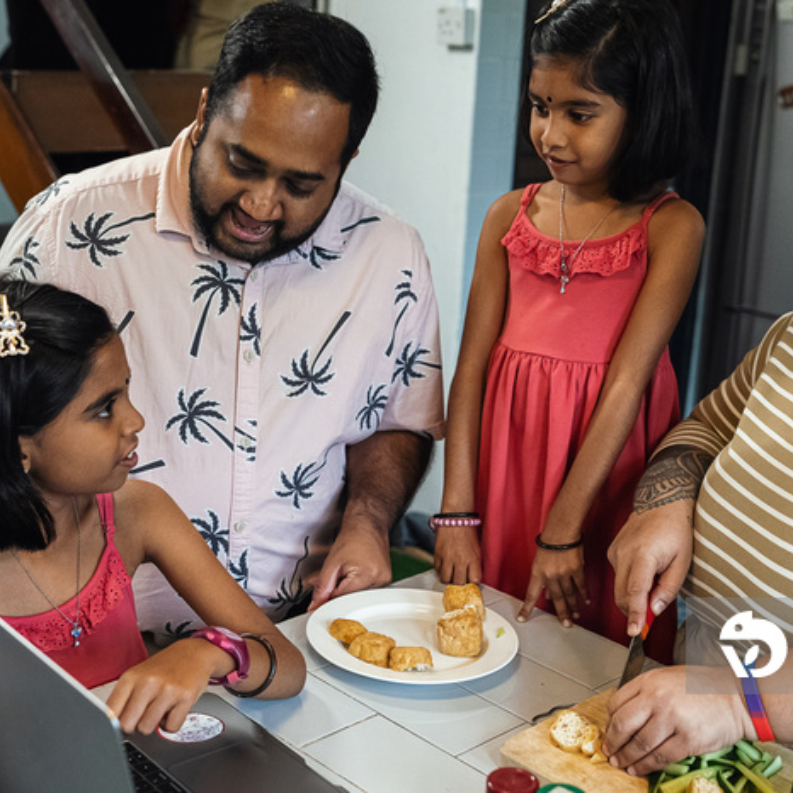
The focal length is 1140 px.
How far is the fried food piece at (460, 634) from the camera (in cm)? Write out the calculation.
Edge pixels: (465, 605), (465, 658)
True size ≈ 6.5 cm
Size in pixels = 658 - 605 = 53 px
Distance = focal length × true size / size in pixels = 1140 × 6.5 / 53 = 139.8 cm
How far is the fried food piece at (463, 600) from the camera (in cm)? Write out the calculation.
Edge pixels: (442, 602), (483, 602)
True size ≈ 5.4 cm
Size in pixels = 483 - 442 = 41 px
Distance = focal length × true size / size in pixels = 1140 × 5.4 / 41 = 150.1 cm
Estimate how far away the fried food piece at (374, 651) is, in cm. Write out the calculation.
Edge pixels: (347, 646), (389, 659)
True size ≈ 5.3 cm
Size in pixels = √((389 - 347)² + (659 - 646)²) = 44 px
Distance = focal length × true size / size in pixels = 1140 × 5.3 / 44 = 137.3 cm
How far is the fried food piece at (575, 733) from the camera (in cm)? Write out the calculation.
Edge pixels: (549, 733), (600, 733)
True size ≈ 5.3 cm
Size in pixels = 600 - 549 = 51 px
Distance = focal length × true size / size in pixels = 1140 × 5.3 / 51 = 118.5 cm
